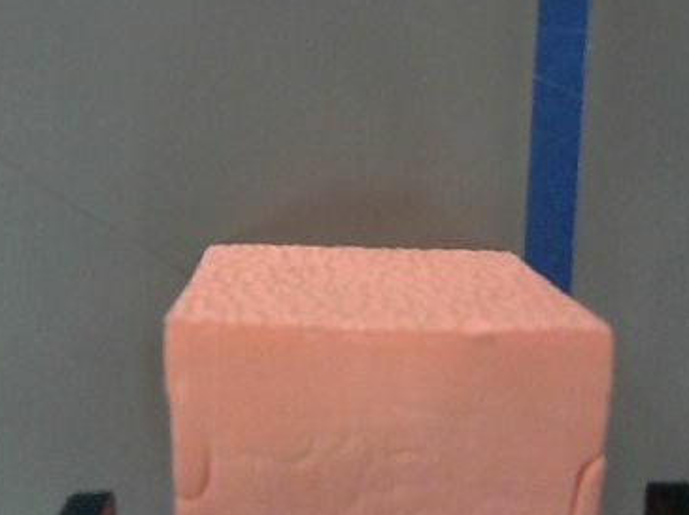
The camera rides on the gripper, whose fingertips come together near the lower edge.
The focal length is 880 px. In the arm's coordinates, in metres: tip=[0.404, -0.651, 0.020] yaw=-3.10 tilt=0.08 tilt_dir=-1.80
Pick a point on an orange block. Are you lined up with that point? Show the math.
Orange block: pixel (391, 455)
Spot straight below the gripper: (375, 509)
Gap right in the picture: about -0.001 m
Gap up in the picture: about 0.024 m
Picture right, in the arm's axes = (cos(yaw), sin(yaw)) = (cos(-3.10), sin(-3.10)) = (-0.999, -0.042)
Picture up, in the arm's axes = (-sin(yaw), cos(yaw)) = (0.042, -0.999)
Move = gap right * picture right + gap up * picture up = -0.001 * (-0.999, -0.042) + 0.024 * (0.042, -0.999) = (0.002, -0.024) m
New position = tip + move = (0.404, -0.651) + (0.002, -0.024) = (0.406, -0.675) m
Length of the move = sqrt(0.002^2 + (-0.024)^2) = 0.024 m
Lined up (within 0.02 m)? 0.024 >= 0.02, so no
